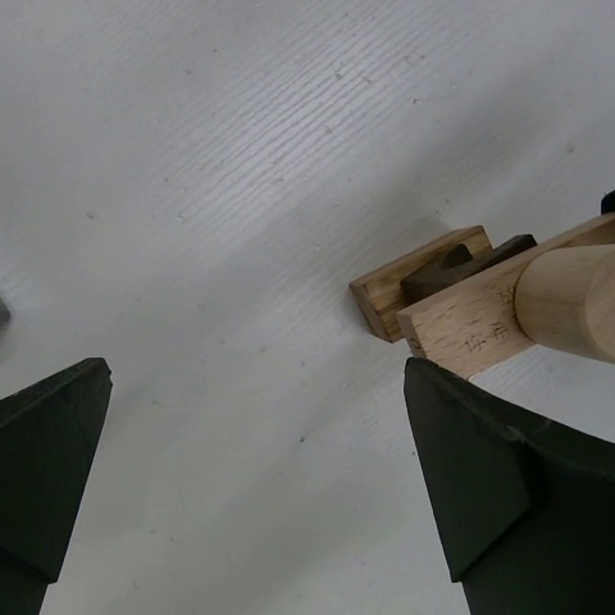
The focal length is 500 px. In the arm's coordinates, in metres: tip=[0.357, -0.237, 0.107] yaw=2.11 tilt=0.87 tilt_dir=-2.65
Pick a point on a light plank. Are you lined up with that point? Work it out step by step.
Light plank: at (487, 322)
Going straight down, the gripper lands at: (249, 344)
Gap right in the image ≈ 0.067 m
Gap up in the image ≈ 0.013 m
Image right, in the arm's axes = (cos(yaw), sin(yaw)) = (cos(2.11), sin(2.11)) = (-0.513, 0.858)
Image up, in the arm's axes = (-sin(yaw), cos(yaw)) = (-0.858, -0.513)
Move = gap right × image right + gap up × image up = 0.067 × (-0.513, 0.858) + 0.013 × (-0.858, -0.513) = (-0.046, 0.051) m
Target = tip + move = (0.357, -0.237) + (-0.046, 0.051) = (0.311, -0.186) m
Length of the move = √((-0.046)² + 0.051²) = 0.069 m
Lined up (within 0.02 m)? 0.069 ≥ 0.02, so no
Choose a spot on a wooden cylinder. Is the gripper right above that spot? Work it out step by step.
Wooden cylinder: at (596, 301)
Going straight down, the gripper lands at: (249, 344)
Gap right in the image ≈ 0.078 m
Gap up in the image ≈ 0.020 m
Image right, in the arm's axes = (cos(yaw), sin(yaw)) = (cos(2.11), sin(2.11)) = (-0.513, 0.858)
Image up, in the arm's axes = (-sin(yaw), cos(yaw)) = (-0.858, -0.513)
Move = gap right × image right + gap up × image up = 0.078 × (-0.513, 0.858) + 0.020 × (-0.858, -0.513) = (-0.057, 0.057) m
Target = tip + move = (0.357, -0.237) + (-0.057, 0.057) = (0.300, -0.180) m
Length of the move = √((-0.057)² + 0.057²) = 0.081 m
Lined up (within 0.02 m)? 0.081 ≥ 0.02, so no
